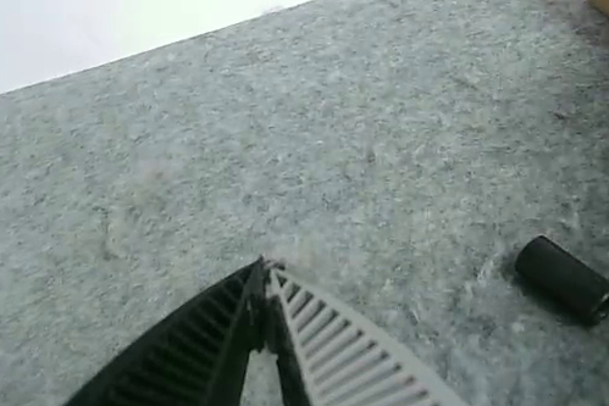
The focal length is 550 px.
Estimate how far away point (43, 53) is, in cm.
43.3
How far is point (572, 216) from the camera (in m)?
0.232
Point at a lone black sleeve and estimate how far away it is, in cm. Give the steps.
Location: (566, 278)
Edge pixels: (551, 303), (580, 261)
Apparent size = √((580 - 551)² + (303 - 261)²) = 51 px
Actual size ≈ 1.9 cm
Distance = focal length · actual size / apparent size = 550 · 1.9 / 51 = 20.5 cm
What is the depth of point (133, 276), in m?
0.269
